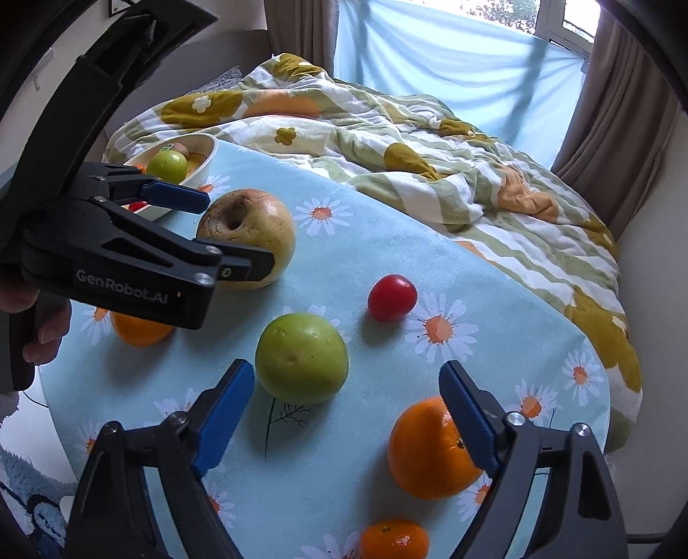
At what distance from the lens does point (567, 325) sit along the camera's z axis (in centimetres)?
18.7

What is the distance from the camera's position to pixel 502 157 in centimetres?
70.3

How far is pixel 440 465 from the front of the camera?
98 millimetres

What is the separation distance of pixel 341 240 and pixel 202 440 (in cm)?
19.1

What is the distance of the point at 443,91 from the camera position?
981mm

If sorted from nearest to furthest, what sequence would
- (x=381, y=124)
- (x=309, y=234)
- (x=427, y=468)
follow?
(x=427, y=468), (x=309, y=234), (x=381, y=124)

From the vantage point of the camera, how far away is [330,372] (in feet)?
0.412

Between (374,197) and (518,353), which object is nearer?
(518,353)

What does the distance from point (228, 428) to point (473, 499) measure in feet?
0.507

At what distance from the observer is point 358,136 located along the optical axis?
0.635 m

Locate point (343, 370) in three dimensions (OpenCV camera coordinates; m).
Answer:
(-0.001, 0.039, 0.133)

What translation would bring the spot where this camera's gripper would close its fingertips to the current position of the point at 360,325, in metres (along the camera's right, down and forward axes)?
(0.010, -0.015, 0.053)

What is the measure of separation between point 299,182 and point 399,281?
0.568 feet

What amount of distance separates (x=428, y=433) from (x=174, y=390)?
0.163 m

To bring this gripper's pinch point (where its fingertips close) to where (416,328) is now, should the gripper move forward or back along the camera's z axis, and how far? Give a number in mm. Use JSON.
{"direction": "forward", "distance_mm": 54}

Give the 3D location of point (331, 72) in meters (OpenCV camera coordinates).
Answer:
(-0.075, -1.249, 1.101)

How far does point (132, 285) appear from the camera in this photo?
0.069 metres

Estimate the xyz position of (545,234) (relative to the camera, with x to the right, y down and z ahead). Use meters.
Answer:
(0.523, -0.155, 0.532)

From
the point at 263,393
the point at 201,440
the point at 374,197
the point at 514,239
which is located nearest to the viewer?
the point at 201,440

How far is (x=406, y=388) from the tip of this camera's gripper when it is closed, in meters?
0.055

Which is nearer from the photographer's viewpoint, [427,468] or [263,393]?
[427,468]

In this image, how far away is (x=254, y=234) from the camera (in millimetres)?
150

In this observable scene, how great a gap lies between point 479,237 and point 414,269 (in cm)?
38.5

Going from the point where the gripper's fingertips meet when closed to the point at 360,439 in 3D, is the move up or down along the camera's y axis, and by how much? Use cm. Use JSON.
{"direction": "down", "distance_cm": 5.0}

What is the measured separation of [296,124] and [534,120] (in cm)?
111.4

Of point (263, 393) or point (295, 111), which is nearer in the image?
point (263, 393)

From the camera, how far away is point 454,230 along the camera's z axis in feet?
1.681
